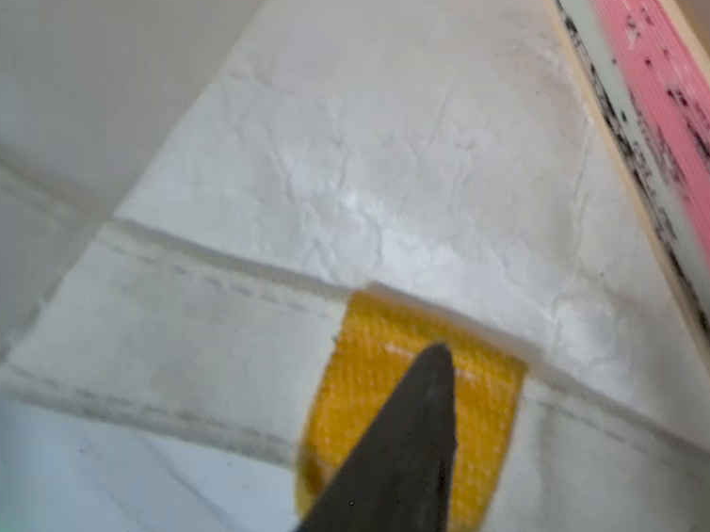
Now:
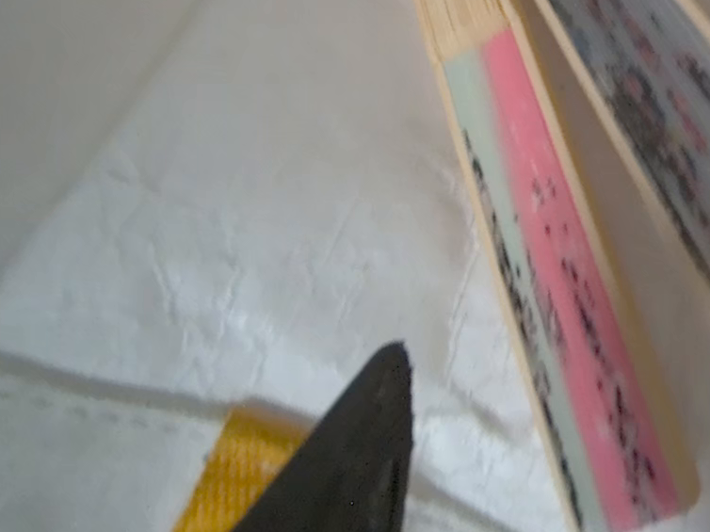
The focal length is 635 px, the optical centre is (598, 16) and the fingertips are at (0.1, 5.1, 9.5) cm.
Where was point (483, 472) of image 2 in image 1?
[625, 360]
